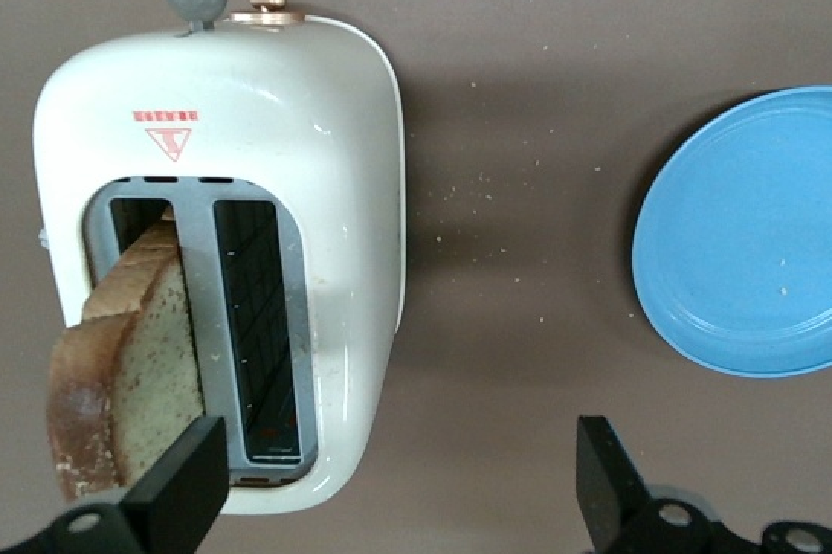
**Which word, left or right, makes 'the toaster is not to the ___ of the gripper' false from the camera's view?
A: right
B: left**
B

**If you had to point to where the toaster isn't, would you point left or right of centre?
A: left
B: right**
B

